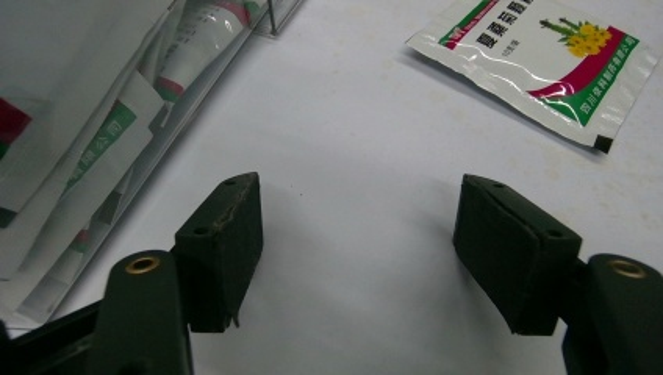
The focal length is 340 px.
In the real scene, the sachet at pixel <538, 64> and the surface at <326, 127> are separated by 9.1 cm, point to point.
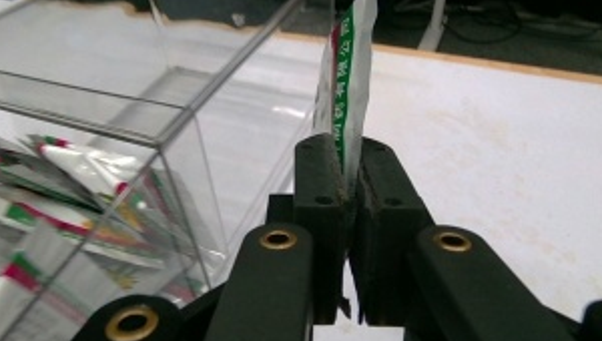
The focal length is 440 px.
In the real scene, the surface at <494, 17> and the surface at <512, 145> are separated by 175.0 cm, point to point.
